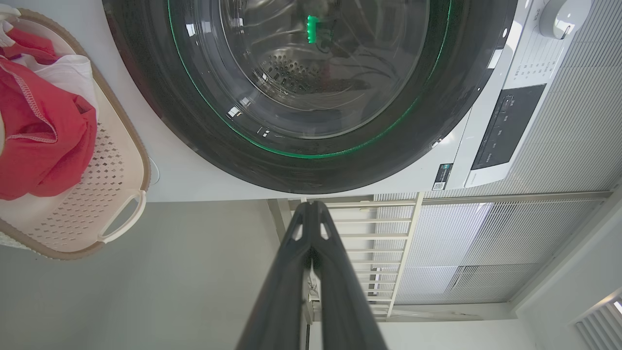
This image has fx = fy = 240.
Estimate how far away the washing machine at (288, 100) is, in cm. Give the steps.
Real size ≈ 67.9 cm
Edge pixels: (146, 100), (543, 100)
Apparent size = 543 − 146 = 397 px
Depth = focal length × real size / apparent size = 240 × 67.9 / 397 = 41.0 cm
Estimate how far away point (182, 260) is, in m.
0.796
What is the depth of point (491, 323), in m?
2.328
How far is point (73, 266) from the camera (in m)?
0.445
